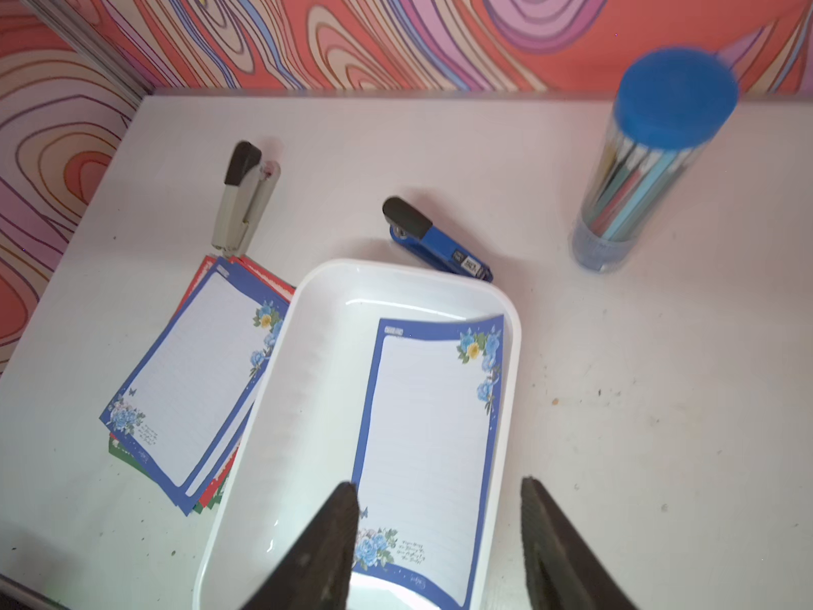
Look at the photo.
**If a torch held at the camera lights two identical objects, which ends up lit more strongly, the blue-lidded pen jar at column 676, row 100 or the blue stapler at column 415, row 232?
[1] the blue stapler
[2] the blue-lidded pen jar**
[2]

**Which direction, right or left as seen in the image, should the blue-lidded pen jar at column 676, row 100 be nudged to get it closer to the blue stapler at column 415, row 232?
[1] right
[2] left**
[2]

**With focus locked on the blue-lidded pen jar at column 676, row 100, does the blue stapler at column 415, row 232 sit behind the focus or in front of the focus?
[1] behind the focus
[2] in front of the focus**
[1]

